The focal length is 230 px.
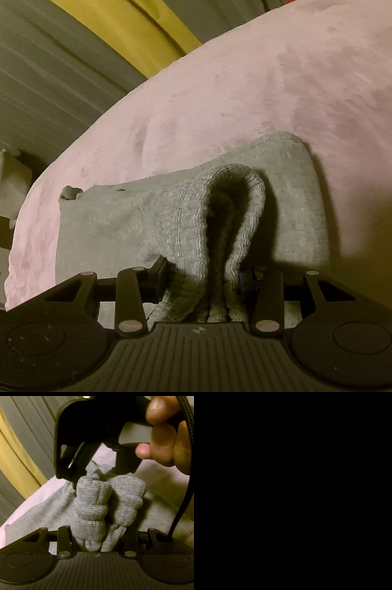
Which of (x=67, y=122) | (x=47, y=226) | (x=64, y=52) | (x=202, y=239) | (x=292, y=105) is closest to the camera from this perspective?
(x=202, y=239)

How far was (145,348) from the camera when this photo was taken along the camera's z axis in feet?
0.154

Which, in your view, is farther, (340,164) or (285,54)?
(285,54)

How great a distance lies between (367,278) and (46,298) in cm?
18.3

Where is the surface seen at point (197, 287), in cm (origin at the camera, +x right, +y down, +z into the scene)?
(0.1, 4.6, 11.0)

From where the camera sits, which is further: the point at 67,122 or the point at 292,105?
the point at 67,122

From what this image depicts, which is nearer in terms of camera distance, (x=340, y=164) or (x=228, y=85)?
(x=340, y=164)

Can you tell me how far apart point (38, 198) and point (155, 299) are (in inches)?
26.81

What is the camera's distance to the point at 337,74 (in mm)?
185

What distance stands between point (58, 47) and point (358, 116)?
1.202m

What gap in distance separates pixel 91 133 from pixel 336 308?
0.569 meters

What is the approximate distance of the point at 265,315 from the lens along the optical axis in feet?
0.198

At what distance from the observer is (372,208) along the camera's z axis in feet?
0.452

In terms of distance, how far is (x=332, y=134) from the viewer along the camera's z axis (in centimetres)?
17.6

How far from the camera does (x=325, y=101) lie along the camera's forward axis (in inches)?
7.41

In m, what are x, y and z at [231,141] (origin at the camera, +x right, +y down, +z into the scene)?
(0.038, -0.057, 0.238)

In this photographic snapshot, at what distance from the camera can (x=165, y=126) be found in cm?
32.2

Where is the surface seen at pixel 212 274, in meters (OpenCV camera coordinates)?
(0.009, 0.040, 0.114)

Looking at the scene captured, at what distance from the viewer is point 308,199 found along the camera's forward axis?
128mm

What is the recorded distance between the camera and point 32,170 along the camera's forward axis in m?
1.475

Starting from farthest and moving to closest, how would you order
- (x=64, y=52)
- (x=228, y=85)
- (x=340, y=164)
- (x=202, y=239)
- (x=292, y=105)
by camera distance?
(x=64, y=52), (x=228, y=85), (x=292, y=105), (x=340, y=164), (x=202, y=239)

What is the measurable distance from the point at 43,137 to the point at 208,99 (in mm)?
1457

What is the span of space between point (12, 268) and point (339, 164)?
3.073 feet
